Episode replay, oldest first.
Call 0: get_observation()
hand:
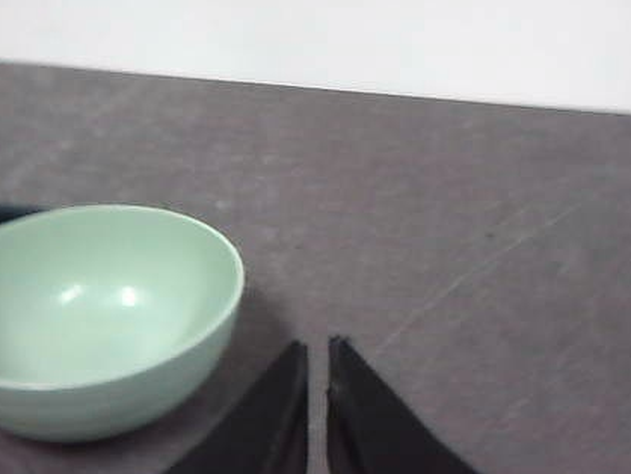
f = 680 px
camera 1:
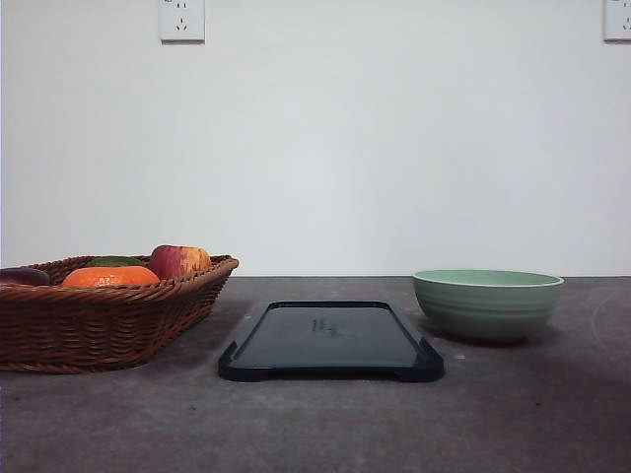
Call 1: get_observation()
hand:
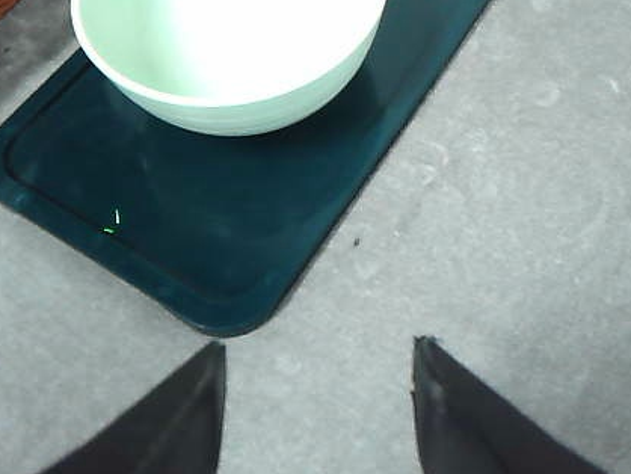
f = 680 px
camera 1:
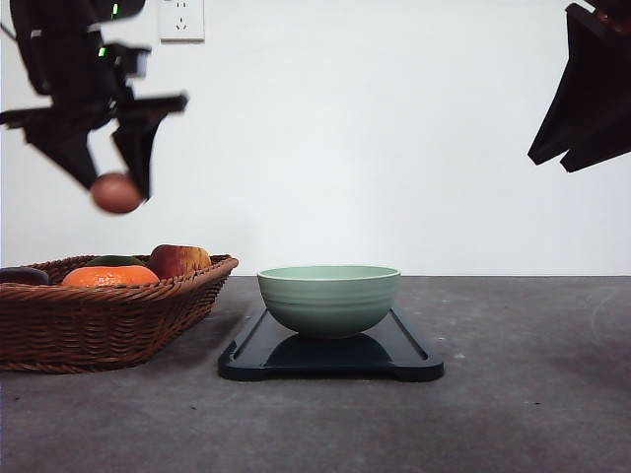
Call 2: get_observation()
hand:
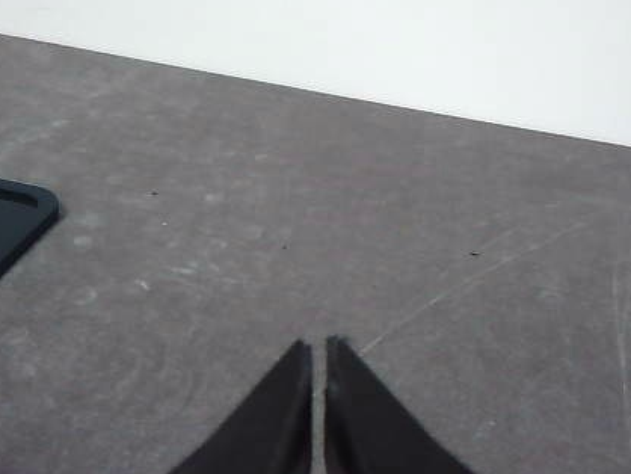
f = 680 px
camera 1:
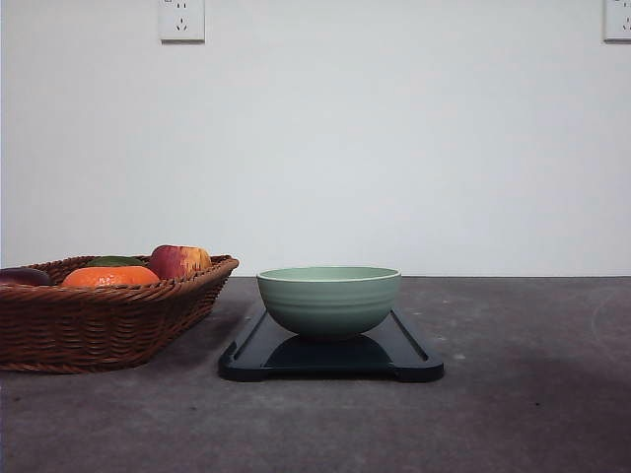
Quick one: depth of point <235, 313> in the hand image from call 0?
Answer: 299mm
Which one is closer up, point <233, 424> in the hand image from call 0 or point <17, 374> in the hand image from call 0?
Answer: point <233, 424> in the hand image from call 0
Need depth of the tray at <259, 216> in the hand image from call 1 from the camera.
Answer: 299mm
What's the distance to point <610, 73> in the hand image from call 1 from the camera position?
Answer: 324mm
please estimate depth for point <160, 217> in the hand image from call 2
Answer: 454mm
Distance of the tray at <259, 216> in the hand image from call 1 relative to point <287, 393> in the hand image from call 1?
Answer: 77mm
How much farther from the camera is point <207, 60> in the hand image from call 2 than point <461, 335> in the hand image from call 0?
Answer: 363mm
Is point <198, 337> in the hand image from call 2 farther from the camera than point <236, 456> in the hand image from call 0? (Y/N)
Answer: Y
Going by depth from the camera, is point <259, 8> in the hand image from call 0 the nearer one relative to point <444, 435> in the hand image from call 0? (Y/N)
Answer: N
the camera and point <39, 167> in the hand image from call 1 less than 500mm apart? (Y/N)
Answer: Y
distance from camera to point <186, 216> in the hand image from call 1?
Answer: 302mm
